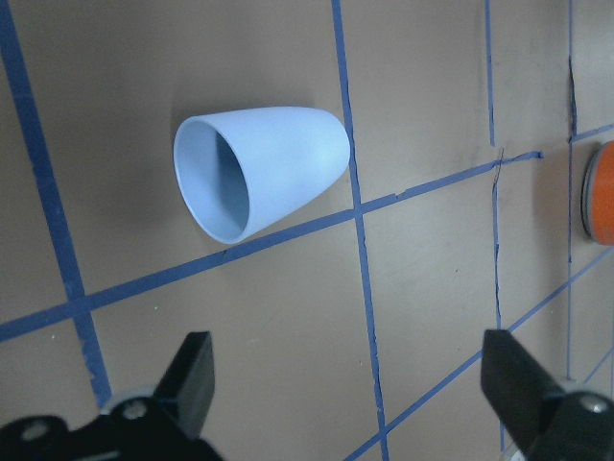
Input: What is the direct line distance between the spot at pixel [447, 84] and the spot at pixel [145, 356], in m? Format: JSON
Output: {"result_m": 0.395}
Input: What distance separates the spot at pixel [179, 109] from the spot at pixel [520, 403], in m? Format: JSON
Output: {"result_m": 0.263}
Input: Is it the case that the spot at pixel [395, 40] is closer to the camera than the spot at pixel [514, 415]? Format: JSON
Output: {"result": false}
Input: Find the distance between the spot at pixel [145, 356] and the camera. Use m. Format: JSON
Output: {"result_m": 0.300}
